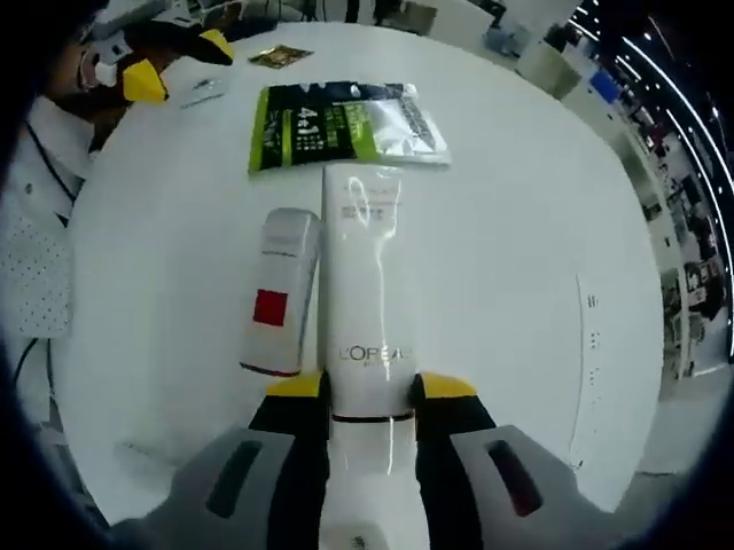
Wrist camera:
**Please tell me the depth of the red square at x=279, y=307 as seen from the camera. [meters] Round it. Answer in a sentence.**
The range from the camera to the red square at x=279, y=307 is 0.13 meters.

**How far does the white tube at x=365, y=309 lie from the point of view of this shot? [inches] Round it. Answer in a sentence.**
The white tube at x=365, y=309 lies at roughly 5 inches from the camera.

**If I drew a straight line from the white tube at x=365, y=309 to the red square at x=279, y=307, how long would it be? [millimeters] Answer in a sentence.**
The distance of the white tube at x=365, y=309 from the red square at x=279, y=307 is about 52 millimeters.

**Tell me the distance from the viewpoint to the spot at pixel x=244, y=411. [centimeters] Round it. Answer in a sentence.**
The spot at pixel x=244, y=411 lies at roughly 11 centimeters from the camera.

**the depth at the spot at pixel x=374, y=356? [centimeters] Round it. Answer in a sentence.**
The camera sees the spot at pixel x=374, y=356 at a depth of 11 centimeters.

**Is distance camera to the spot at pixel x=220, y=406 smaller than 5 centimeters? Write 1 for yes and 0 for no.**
0

